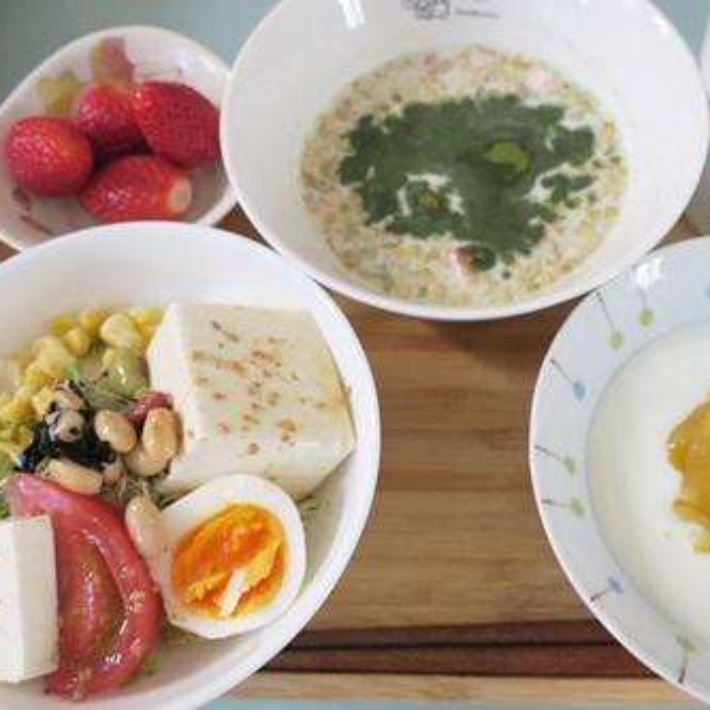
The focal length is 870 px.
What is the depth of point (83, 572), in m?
0.277
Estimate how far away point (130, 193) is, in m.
0.382
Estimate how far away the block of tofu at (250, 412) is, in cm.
29.6
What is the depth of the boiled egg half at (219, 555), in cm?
28.1
